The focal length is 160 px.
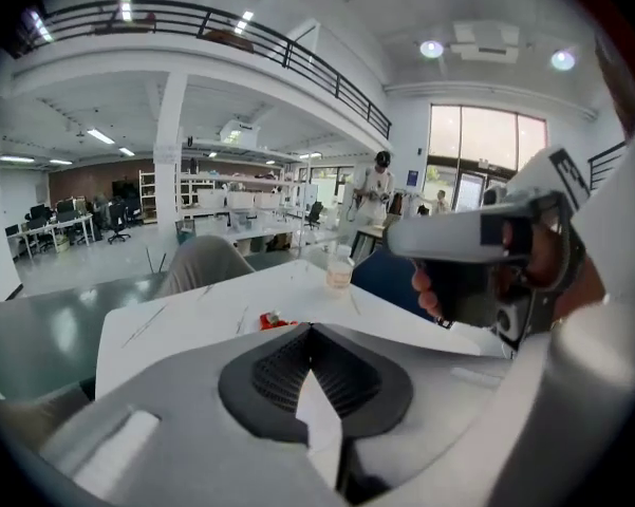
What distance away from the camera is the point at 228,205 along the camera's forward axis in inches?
74.56

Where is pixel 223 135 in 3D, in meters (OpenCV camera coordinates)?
(-1.319, -1.657, 1.713)

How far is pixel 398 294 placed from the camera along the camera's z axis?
0.647 m

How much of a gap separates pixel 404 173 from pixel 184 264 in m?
5.320

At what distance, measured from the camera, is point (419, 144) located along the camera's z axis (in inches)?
141.30

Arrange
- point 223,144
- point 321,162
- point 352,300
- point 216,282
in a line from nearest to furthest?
point 352,300 → point 216,282 → point 223,144 → point 321,162

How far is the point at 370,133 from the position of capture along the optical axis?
9.987 feet

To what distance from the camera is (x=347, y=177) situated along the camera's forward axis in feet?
18.435

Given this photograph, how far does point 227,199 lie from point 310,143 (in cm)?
336.5

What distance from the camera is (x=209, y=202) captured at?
66.10 inches

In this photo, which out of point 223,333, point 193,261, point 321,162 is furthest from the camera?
point 321,162

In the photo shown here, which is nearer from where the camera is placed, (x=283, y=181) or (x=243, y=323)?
(x=243, y=323)

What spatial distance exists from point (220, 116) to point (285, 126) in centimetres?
142.9

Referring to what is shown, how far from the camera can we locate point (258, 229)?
2424 millimetres

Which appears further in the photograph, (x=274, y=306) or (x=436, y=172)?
(x=436, y=172)

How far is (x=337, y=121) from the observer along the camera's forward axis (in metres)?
2.414

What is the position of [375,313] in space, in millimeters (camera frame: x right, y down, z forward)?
(163, 169, 423)

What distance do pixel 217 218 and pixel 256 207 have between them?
0.622m

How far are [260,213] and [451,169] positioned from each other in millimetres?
5063

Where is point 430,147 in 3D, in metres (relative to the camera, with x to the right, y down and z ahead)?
(3.327, -3.055, 3.551)

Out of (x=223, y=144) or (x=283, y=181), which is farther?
(x=283, y=181)

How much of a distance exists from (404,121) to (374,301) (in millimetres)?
5761

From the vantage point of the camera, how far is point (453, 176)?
3.401 meters
